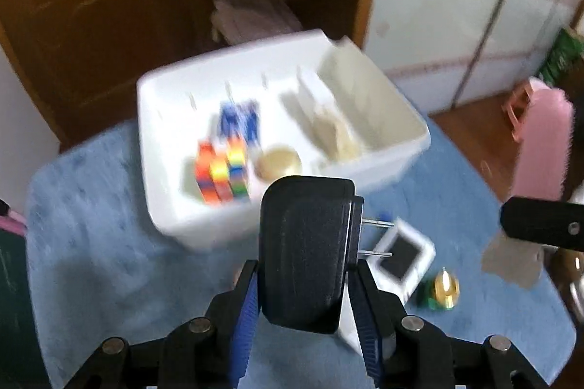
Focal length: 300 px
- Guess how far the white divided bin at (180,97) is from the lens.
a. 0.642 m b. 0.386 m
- b
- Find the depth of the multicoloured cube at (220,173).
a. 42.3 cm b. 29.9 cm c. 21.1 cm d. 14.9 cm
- b
